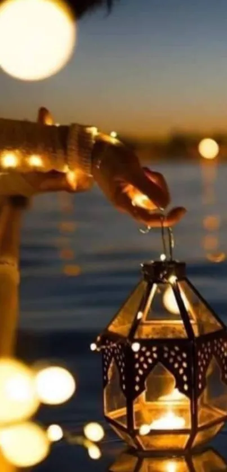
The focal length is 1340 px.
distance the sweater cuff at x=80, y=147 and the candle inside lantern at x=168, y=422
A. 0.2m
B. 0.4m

B.

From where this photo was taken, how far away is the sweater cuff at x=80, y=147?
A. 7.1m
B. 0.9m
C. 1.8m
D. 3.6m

C.

